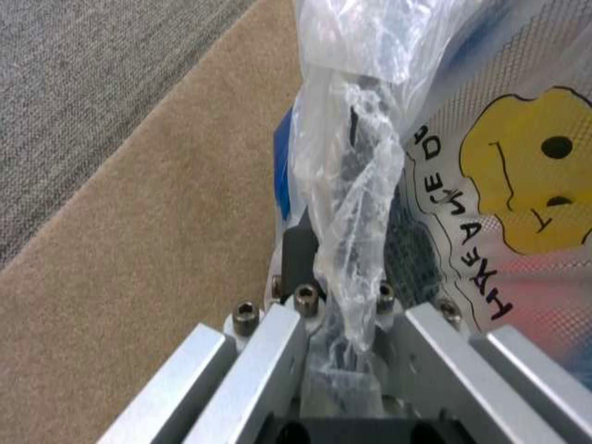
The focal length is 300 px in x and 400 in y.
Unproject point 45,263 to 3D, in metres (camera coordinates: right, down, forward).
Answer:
(-0.271, 0.033, 0.324)

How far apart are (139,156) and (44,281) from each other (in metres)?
0.15

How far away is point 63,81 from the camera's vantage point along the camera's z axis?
15.66 inches

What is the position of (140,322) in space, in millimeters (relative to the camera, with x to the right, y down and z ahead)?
(-169, 82, 330)

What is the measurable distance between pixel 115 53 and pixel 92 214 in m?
0.19

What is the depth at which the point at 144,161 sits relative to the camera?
15.21 inches

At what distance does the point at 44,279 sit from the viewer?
31.9cm

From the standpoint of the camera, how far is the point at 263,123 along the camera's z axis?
0.45 metres

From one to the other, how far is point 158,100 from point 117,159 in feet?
0.29

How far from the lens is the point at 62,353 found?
11.96 inches

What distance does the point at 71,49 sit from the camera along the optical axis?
0.41 m

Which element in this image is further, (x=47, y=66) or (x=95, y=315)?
(x=47, y=66)

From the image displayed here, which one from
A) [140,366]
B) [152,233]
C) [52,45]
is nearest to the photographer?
[140,366]

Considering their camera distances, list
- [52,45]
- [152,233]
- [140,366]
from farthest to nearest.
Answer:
[52,45], [152,233], [140,366]

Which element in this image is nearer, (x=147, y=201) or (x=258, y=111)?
(x=147, y=201)

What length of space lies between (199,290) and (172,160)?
0.451 feet

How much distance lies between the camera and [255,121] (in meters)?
0.45

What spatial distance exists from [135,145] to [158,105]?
0.06m

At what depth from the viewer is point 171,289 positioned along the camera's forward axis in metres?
0.35

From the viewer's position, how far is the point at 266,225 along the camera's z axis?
1.315 ft

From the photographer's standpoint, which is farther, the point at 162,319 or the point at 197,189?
the point at 197,189

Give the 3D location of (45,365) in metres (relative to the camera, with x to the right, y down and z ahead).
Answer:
(-0.249, 0.107, 0.297)

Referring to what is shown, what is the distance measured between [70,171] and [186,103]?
0.16 m
